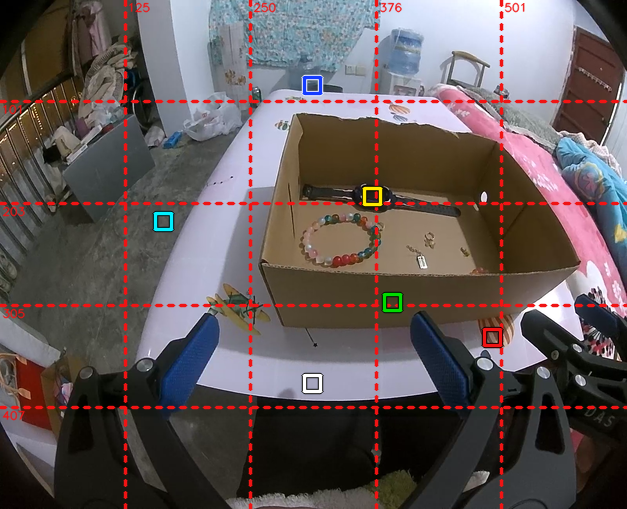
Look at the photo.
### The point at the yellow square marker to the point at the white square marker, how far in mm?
233 mm.

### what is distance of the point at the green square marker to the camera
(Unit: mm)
163 mm.

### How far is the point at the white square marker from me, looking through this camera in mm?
188 mm.

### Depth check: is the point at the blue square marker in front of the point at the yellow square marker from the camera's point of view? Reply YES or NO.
NO.

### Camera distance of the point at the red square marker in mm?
201 mm.

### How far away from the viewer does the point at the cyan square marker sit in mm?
922 mm.

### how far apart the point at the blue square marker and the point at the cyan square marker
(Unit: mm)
1447 mm.

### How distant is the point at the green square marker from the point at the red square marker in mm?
158 mm.

